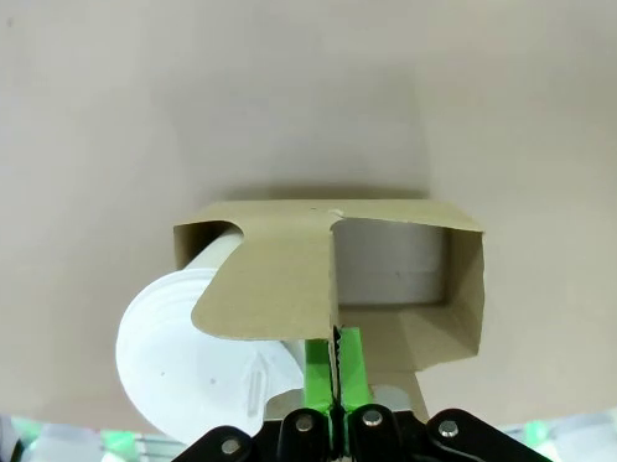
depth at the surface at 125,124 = 0.355 m
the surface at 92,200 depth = 0.371 m
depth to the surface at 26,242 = 0.381 m
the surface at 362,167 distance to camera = 0.362 m
